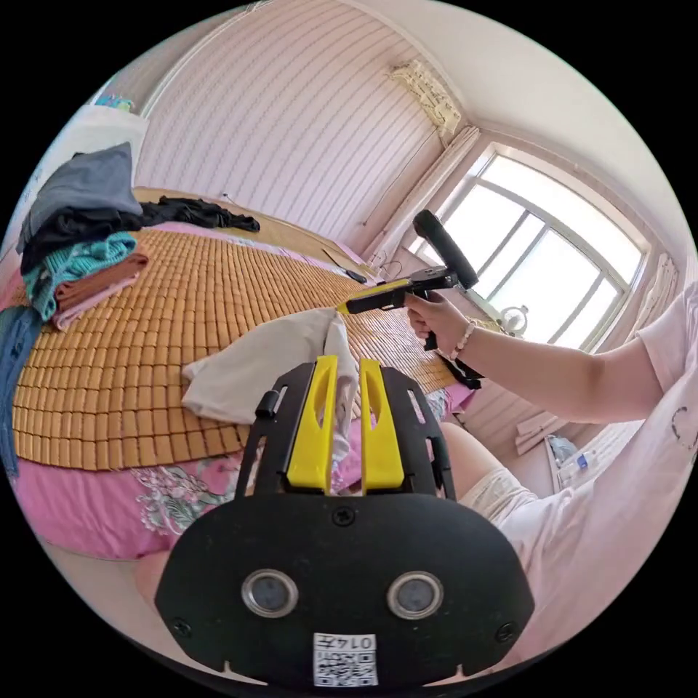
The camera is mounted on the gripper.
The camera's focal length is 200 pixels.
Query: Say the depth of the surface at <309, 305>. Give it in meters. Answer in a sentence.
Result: Measured from the camera, the surface at <309, 305> is 0.736 meters away.
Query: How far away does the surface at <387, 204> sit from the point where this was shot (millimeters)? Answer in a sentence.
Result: From the lens, the surface at <387, 204> is about 2160 millimeters away.
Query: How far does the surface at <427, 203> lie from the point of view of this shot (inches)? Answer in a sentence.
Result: In camera coordinates, the surface at <427, 203> has a depth of 83.4 inches.
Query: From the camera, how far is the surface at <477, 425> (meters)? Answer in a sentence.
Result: From where the picture was taken, the surface at <477, 425> is about 1.922 meters away.
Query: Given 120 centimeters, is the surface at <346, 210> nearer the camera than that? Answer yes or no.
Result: No
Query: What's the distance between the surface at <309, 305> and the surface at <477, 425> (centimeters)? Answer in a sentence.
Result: From the surface at <309, 305> to the surface at <477, 425> it is 216.8 centimeters.
